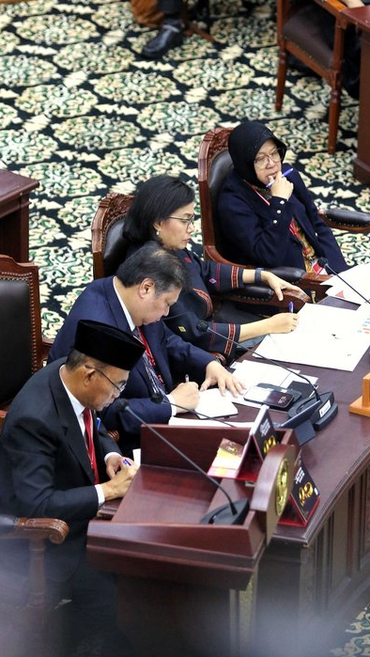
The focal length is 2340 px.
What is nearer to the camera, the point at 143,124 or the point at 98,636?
the point at 98,636

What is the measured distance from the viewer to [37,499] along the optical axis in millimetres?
6104

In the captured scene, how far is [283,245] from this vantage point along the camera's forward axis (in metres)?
8.96

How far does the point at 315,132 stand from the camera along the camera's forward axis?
13332 millimetres

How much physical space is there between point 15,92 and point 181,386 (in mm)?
7229

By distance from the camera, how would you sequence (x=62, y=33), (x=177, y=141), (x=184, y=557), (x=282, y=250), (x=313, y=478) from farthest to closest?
(x=62, y=33)
(x=177, y=141)
(x=282, y=250)
(x=313, y=478)
(x=184, y=557)

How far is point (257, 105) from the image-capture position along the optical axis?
13886mm

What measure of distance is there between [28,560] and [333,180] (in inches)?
253

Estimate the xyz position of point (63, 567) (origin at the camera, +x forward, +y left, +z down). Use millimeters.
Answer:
(6357, 331, 649)

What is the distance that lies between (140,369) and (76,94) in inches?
272

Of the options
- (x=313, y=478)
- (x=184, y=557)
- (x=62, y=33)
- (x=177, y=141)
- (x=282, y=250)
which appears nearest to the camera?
(x=184, y=557)

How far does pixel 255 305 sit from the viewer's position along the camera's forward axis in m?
8.88

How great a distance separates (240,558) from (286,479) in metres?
0.37

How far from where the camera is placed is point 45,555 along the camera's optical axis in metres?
6.37

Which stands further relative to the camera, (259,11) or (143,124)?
(259,11)

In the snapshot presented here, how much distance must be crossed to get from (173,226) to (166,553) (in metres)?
2.75

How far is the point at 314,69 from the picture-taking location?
42.2 ft

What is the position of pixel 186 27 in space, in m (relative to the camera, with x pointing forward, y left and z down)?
(15.57, -0.01, -2.00)

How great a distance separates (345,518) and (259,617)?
0.60 metres

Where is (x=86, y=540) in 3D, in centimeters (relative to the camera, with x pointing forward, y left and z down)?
(587, 25, 53)

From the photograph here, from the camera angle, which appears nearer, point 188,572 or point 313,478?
point 188,572

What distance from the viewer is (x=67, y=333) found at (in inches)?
283

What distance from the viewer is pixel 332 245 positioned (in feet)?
31.0
